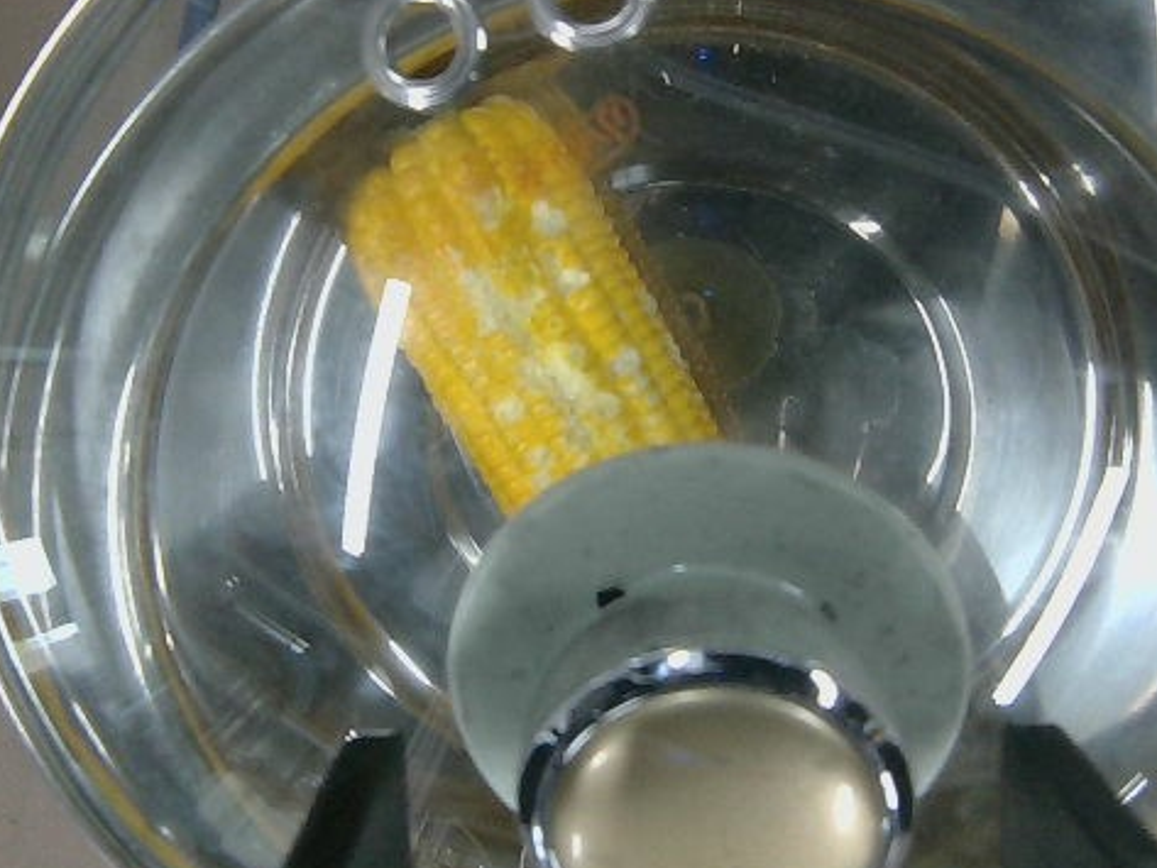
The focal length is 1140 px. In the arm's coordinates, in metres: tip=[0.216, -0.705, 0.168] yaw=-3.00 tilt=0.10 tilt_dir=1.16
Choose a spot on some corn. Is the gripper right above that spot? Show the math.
Corn: pixel (541, 345)
Where the gripper would land: (697, 766)
Gap right in the picture ~ -0.028 m
Gap up in the picture ~ 0.048 m
Picture right, in the arm's axes = (cos(yaw), sin(yaw)) = (cos(-3.00), sin(-3.00)) = (-0.990, -0.141)
Picture up, in the arm's axes = (-sin(yaw), cos(yaw)) = (0.141, -0.990)
Move = gap right * picture right + gap up * picture up = -0.028 * (-0.990, -0.141) + 0.048 * (0.141, -0.990) = (0.034, -0.044) m
New position = tip + move = (0.216, -0.705) + (0.034, -0.044) = (0.250, -0.749) m
Length of the move = sqrt(0.034**2 + (-0.044)**2) = 0.056 m
Lined up (within 0.02 m)? 0.056 >= 0.02, so no
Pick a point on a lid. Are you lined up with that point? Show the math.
Lid: pixel (898, 130)
Where the gripper would land: (697, 766)
Gap right in the picture ~ 0.046 m
Gap up in the picture ~ 0.086 m
Picture right, in the arm's axes = (cos(yaw), sin(yaw)) = (cos(-3.00), sin(-3.00)) = (-0.990, -0.141)
Picture up, in the arm's axes = (-sin(yaw), cos(yaw)) = (0.141, -0.990)
Move = gap right * picture right + gap up * picture up = 0.046 * (-0.990, -0.141) + 0.086 * (0.141, -0.990) = (-0.033, -0.092) m
New position = tip + move = (0.216, -0.705) + (-0.033, -0.092) = (0.183, -0.797) m
Length of the move = sqrt((-0.033)**2 + (-0.092)**2) = 0.098 m
Lined up (within 0.02 m)? 0.098 >= 0.02, so no
